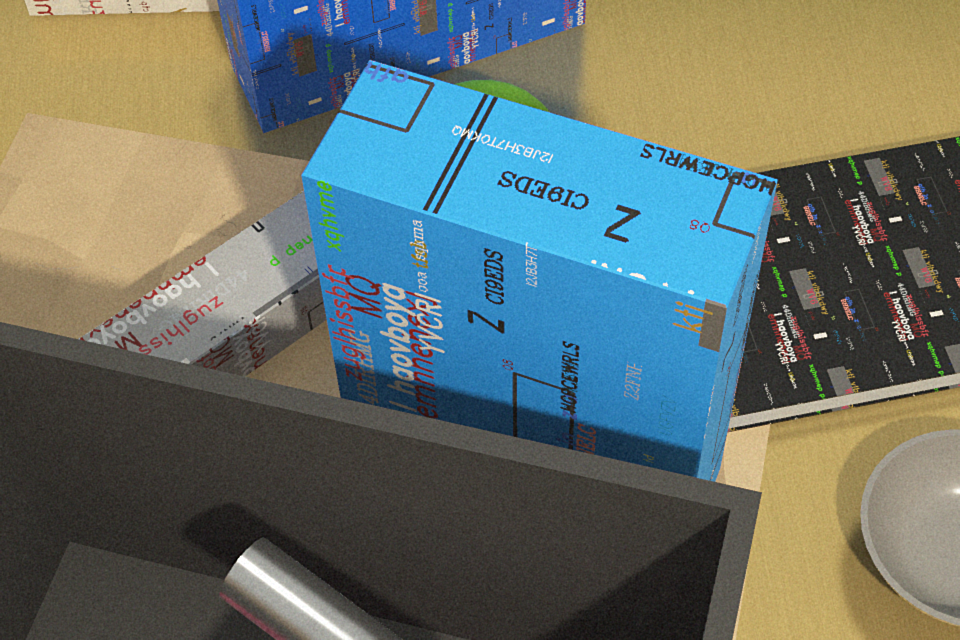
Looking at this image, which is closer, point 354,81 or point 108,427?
point 108,427

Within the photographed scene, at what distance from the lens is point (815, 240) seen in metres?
0.822

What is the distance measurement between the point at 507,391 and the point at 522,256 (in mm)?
94

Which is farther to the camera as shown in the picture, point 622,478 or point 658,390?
point 658,390

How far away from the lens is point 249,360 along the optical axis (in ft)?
2.608

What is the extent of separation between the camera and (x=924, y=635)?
72.3 centimetres

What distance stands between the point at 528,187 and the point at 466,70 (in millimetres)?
330

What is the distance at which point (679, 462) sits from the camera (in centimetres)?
65.7

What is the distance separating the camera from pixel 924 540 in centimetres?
74.4

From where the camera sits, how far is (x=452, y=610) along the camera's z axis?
0.701 meters

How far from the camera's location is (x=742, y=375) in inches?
30.69

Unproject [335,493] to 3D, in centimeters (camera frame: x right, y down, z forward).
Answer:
(-5.5, 6.6, 63.9)

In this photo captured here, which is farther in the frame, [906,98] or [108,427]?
[906,98]

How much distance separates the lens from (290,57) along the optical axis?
851 millimetres

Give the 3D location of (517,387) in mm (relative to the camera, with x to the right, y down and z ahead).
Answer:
(15, 26, 660)

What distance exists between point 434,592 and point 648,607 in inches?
3.70

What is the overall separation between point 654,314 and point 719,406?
9.0cm

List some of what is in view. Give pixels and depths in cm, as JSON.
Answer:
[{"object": "box", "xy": [534, 272], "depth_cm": 59.1}]
